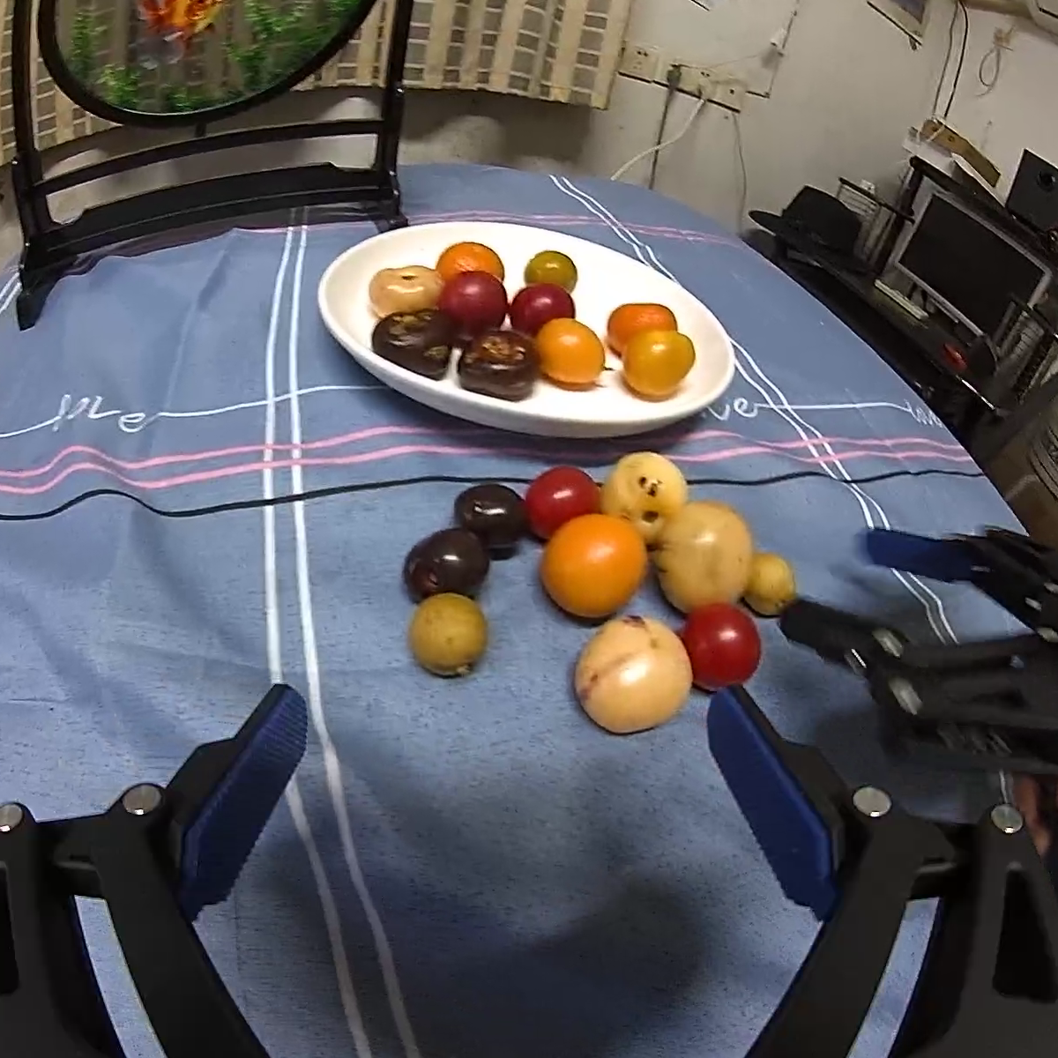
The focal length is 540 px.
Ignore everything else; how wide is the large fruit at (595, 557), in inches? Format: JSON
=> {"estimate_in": 1.5}
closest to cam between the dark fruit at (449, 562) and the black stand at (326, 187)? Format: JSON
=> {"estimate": "dark fruit"}
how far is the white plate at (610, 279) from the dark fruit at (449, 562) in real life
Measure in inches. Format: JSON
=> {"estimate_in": 11.6}
